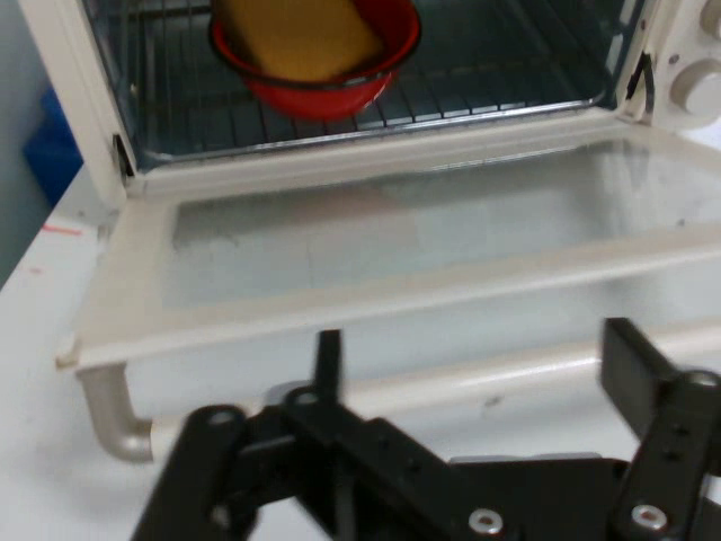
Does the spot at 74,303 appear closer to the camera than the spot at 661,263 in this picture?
no
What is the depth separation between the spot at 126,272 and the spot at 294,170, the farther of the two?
around 0.147 m
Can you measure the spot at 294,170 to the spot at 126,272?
around 0.181 m
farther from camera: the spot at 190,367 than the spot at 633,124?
no
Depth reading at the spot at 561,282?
around 0.318 m
